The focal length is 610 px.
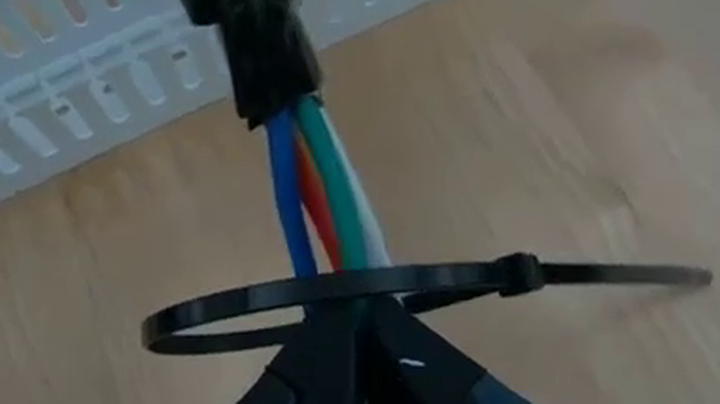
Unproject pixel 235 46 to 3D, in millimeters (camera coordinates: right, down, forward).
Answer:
(-24, -30, 117)

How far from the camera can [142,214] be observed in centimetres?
21.5

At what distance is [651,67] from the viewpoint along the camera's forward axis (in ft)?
0.779

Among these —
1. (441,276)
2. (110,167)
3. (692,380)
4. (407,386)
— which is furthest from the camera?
(110,167)

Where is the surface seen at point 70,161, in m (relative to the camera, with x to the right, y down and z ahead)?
(-0.105, -0.015, 0.214)

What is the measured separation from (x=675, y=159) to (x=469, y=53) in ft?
0.260

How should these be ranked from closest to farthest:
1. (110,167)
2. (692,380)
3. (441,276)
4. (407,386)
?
(407,386) < (441,276) < (692,380) < (110,167)

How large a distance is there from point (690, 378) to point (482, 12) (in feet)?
0.479

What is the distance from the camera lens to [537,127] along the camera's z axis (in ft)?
0.739

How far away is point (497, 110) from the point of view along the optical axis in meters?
0.227

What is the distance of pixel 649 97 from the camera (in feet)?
0.761

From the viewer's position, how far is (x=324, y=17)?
0.222 metres

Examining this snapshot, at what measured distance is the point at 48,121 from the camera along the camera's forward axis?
0.190 m

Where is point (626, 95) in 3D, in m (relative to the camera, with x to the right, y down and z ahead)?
(0.094, -0.038, 0.232)

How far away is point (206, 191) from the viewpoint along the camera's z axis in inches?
8.55

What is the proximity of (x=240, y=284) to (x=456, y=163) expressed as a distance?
0.085 metres

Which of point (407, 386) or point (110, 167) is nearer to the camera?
point (407, 386)

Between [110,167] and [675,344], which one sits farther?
[110,167]

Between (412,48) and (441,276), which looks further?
(412,48)

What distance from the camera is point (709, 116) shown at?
228 mm

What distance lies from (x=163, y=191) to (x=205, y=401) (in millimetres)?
76

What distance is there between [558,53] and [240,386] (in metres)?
0.164

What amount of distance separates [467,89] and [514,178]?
3.8 cm
